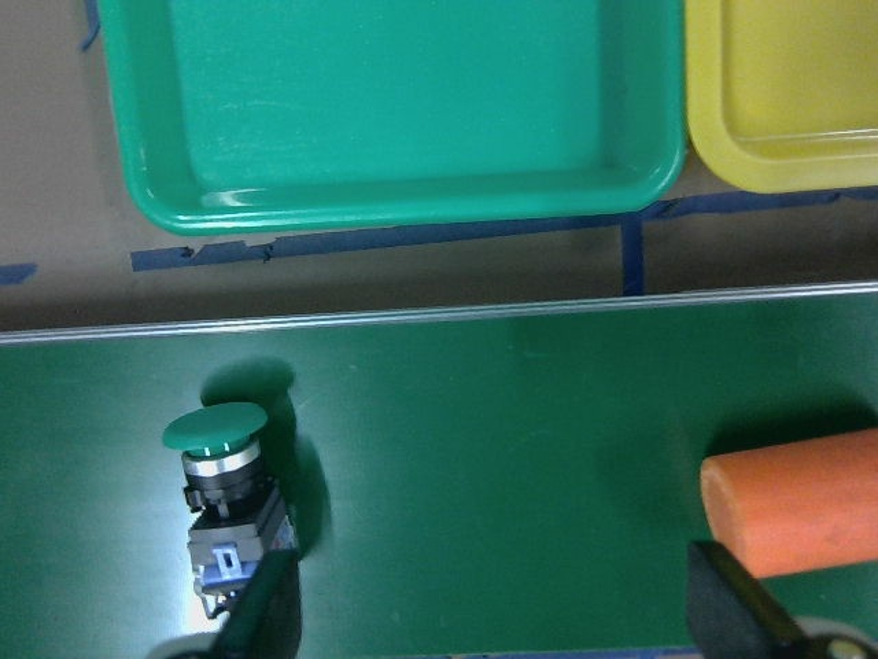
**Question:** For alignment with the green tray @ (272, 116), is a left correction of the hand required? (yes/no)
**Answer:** yes

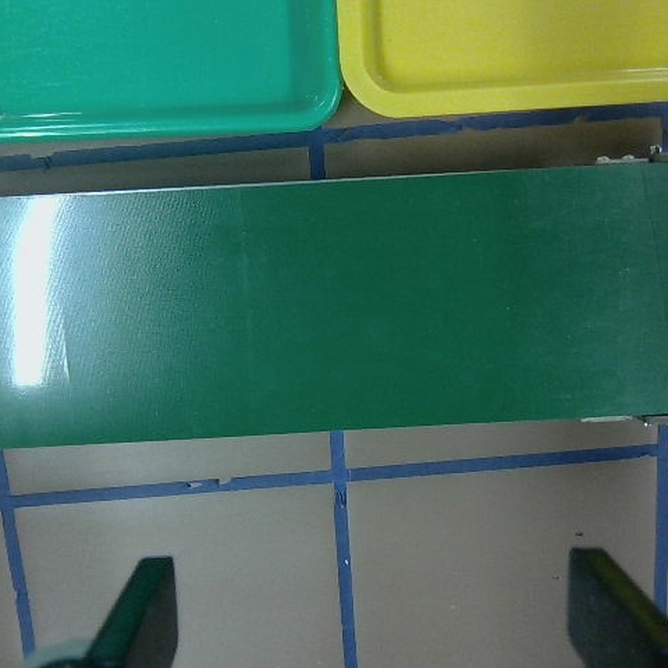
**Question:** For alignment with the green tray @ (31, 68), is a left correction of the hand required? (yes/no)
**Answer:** yes

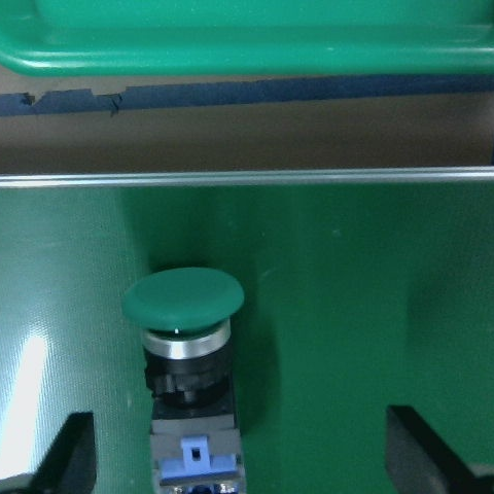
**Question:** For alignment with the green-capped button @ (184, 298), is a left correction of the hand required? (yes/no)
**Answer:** yes

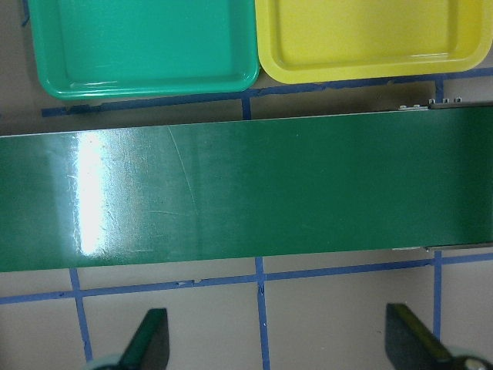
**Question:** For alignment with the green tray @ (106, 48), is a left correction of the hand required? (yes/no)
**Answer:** yes

